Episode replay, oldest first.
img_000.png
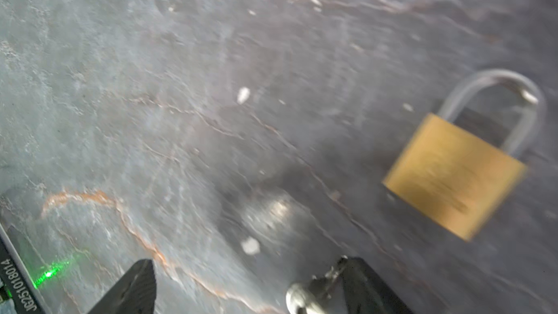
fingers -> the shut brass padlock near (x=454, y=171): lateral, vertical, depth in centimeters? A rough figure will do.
Right 6 centimetres, up 4 centimetres and back 0 centimetres.
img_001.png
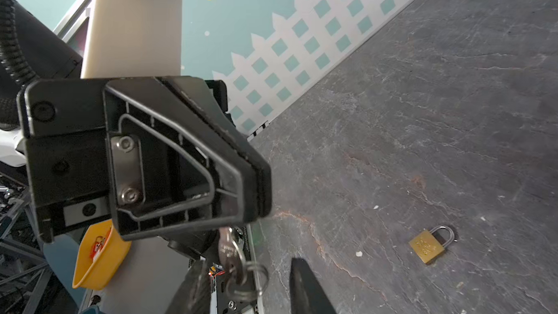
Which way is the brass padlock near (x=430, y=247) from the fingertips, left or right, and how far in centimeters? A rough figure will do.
Right 19 centimetres.
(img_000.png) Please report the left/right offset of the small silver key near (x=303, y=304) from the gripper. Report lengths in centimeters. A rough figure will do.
Right 2 centimetres.
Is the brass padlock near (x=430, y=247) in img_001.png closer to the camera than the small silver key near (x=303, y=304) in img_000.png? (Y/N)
N.
